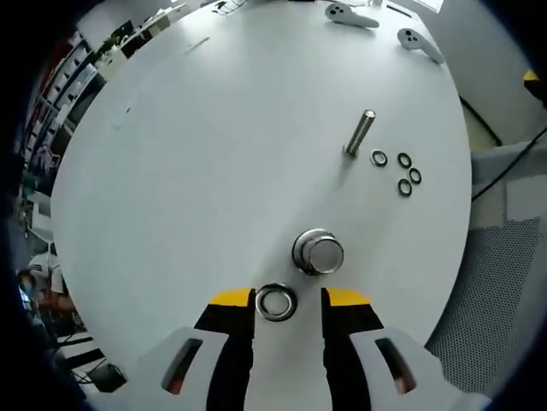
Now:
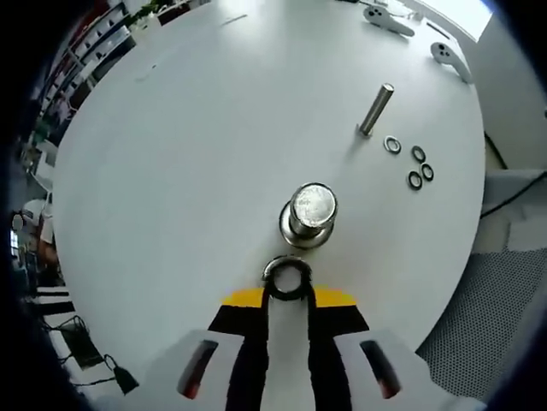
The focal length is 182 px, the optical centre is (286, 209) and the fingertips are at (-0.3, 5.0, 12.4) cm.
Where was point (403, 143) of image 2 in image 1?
[389, 153]
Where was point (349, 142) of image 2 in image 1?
[338, 165]
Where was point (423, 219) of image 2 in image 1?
[416, 222]
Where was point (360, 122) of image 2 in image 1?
[346, 145]
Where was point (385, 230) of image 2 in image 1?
[382, 240]
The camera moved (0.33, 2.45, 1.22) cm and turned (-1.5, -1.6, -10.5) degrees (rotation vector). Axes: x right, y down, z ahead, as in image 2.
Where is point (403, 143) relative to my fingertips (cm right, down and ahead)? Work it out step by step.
Match in image 1: (389, 153)
Lens distortion: too large to triangulate
Depth ≈ 15.1 cm
Right of the camera ≈ 12.2 cm
Down from the camera ≈ -6.8 cm
Offset = (right, down, depth) − fingertips = (12.2, -6.8, 15.1) − (-0.3, 5.0, 12.4) = (12.5, -11.8, 2.7) cm
Between the fingers? no
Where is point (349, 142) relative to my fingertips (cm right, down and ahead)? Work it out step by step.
Match in image 1: (338, 165)
Lens distortion: too large to triangulate
Depth ≈ 15.2 cm
Right of the camera ≈ 5.9 cm
Down from the camera ≈ -6.1 cm
Offset = (right, down, depth) − fingertips = (5.9, -6.1, 15.2) − (-0.3, 5.0, 12.4) = (6.2, -11.1, 2.8) cm
Between the fingers? no
